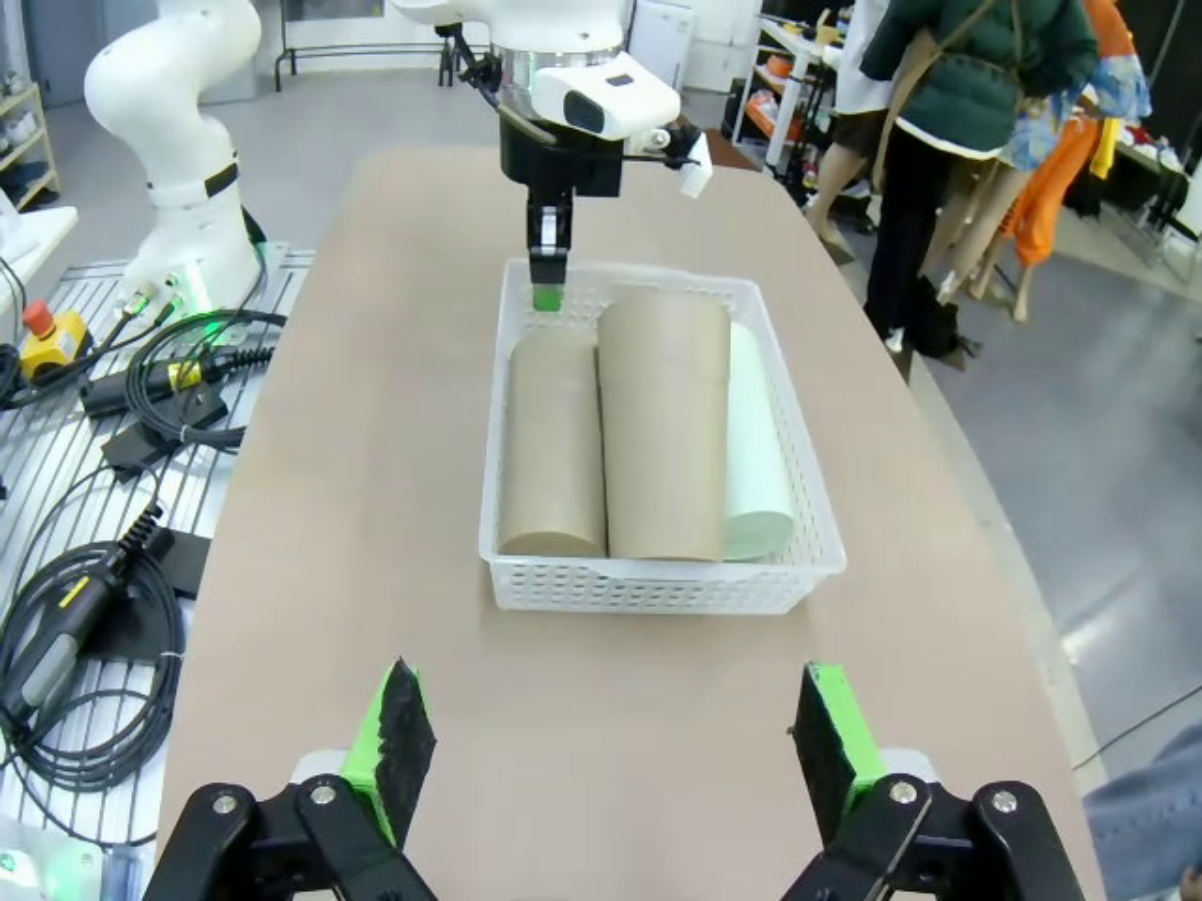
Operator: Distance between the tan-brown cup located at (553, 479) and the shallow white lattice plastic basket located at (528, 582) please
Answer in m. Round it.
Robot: 0.06 m.
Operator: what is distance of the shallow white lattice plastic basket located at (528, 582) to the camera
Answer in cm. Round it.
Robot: 39 cm.
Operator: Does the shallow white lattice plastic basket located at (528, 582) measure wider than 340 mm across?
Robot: No.
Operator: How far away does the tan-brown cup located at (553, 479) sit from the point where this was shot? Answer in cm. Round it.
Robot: 39 cm.
